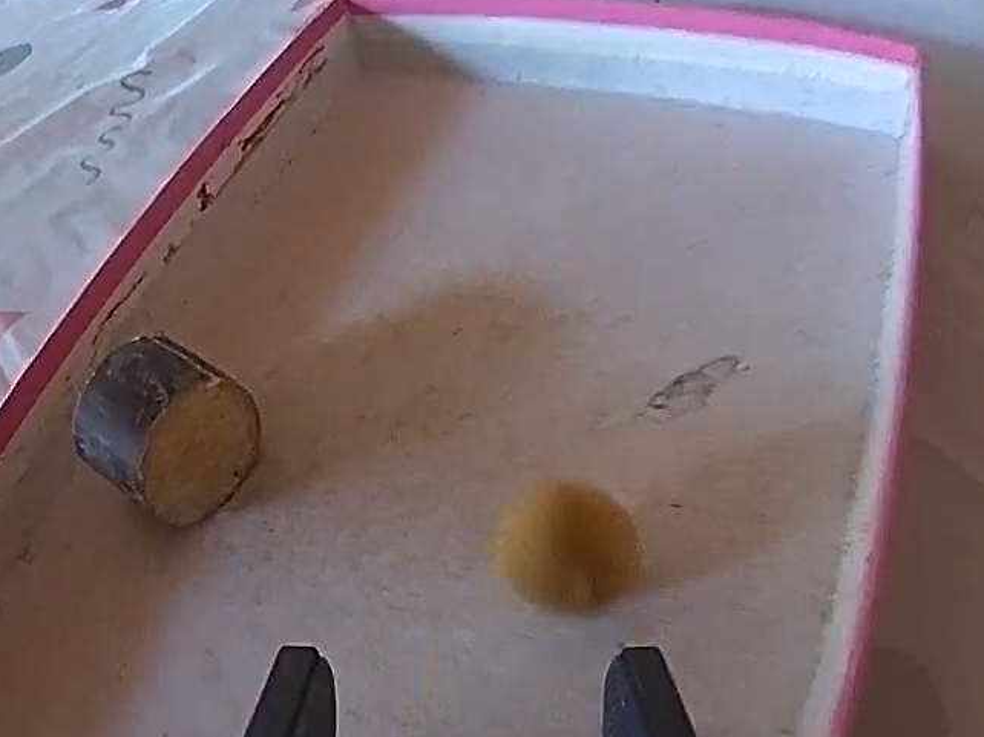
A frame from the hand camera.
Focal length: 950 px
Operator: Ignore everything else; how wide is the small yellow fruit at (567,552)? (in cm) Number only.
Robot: 2.8
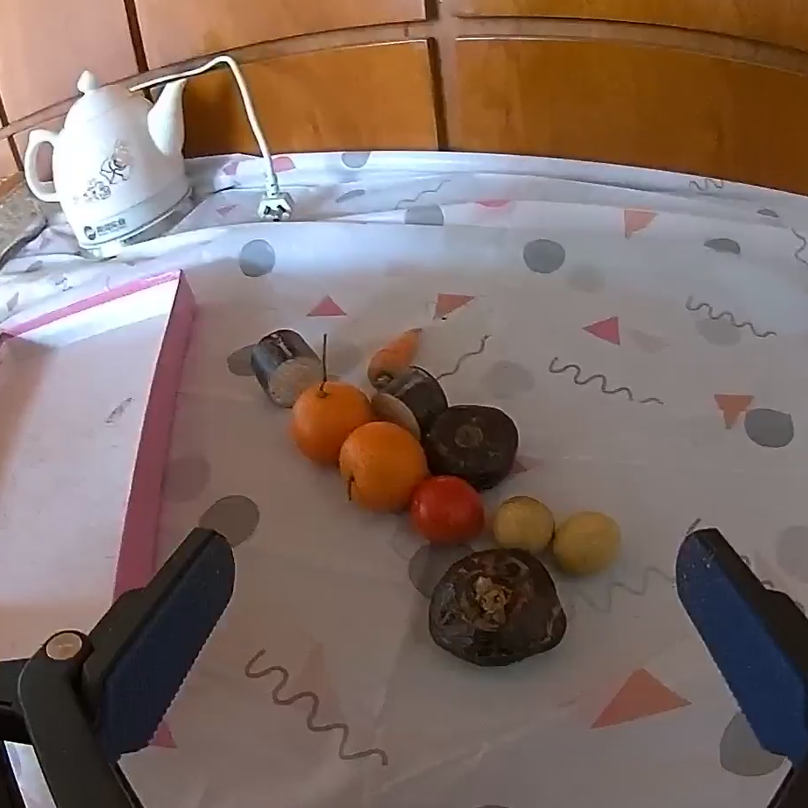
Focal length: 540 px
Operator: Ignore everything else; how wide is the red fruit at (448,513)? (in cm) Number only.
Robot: 3.0
